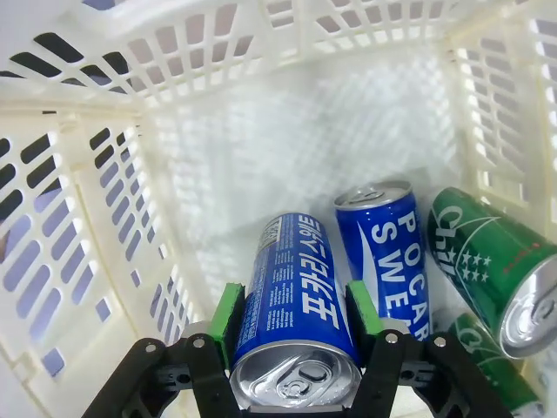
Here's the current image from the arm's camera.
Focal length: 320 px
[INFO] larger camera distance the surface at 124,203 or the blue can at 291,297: surface at 124,203
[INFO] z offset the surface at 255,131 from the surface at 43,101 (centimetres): 11
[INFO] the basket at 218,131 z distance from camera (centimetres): 21
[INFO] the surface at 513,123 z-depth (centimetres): 14
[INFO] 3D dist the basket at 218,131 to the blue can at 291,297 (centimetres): 14
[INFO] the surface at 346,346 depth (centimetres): 10
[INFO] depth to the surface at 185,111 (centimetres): 21
